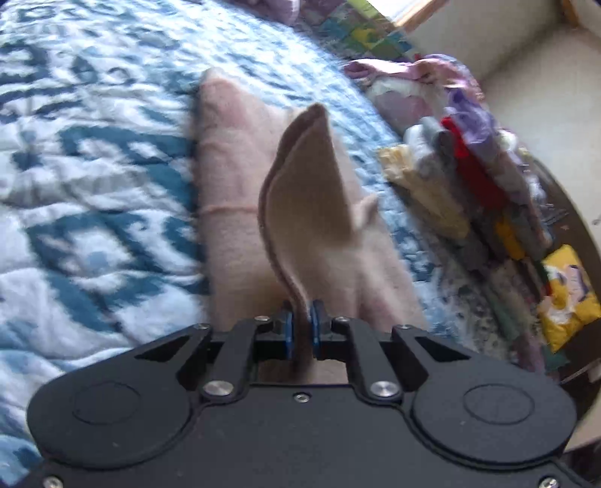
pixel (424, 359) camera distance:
2.7 in
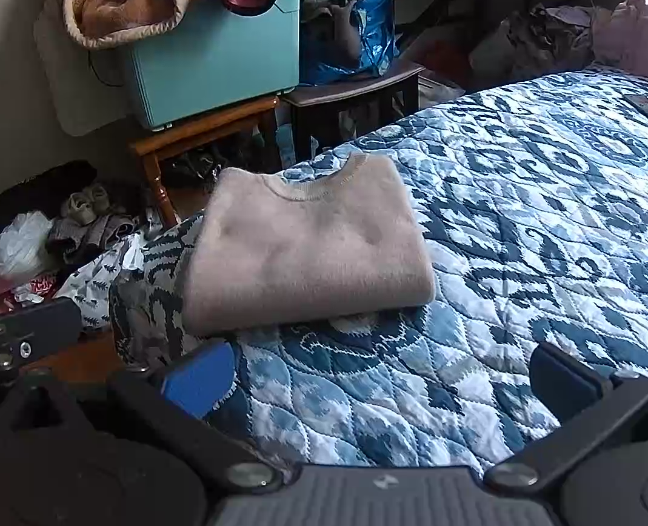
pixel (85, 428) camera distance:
2.6 in
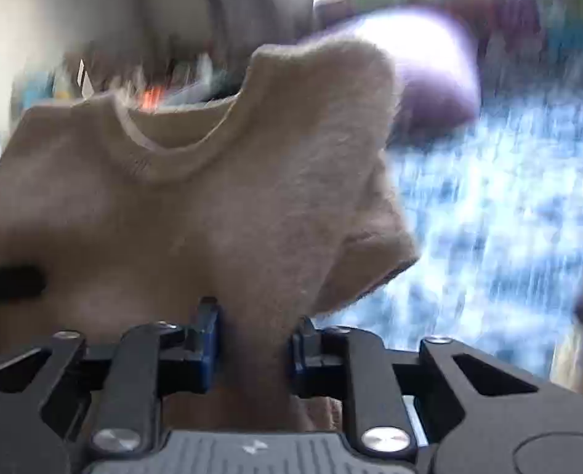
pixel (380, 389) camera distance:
2.9 in
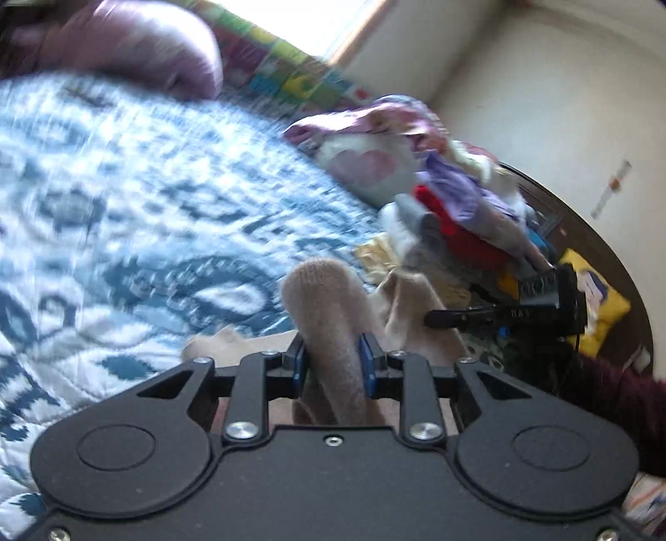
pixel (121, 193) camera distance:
12.9 in
